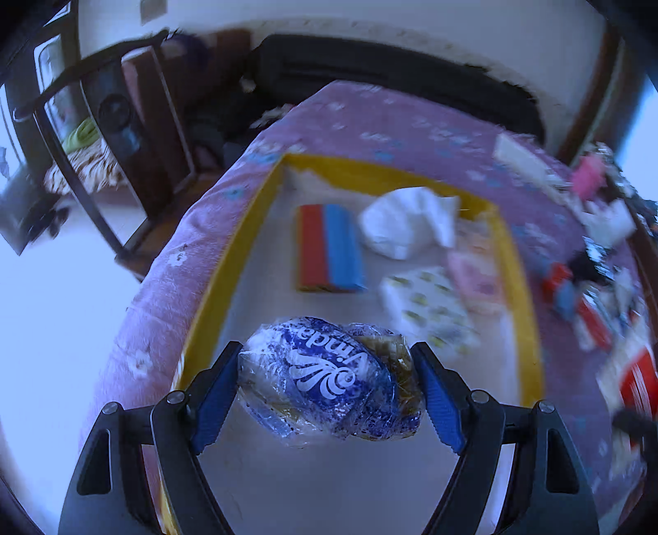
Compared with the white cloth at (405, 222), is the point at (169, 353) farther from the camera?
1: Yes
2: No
2
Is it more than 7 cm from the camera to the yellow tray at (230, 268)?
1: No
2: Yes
2
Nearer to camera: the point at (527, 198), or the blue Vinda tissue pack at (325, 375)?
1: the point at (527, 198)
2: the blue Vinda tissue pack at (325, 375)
2
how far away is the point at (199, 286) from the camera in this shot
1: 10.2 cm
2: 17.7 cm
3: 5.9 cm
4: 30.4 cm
2
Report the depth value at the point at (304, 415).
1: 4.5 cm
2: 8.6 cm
2
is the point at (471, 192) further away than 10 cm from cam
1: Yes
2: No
1
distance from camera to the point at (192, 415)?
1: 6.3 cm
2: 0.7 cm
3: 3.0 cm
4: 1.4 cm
1
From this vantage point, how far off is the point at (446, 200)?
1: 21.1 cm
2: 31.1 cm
1
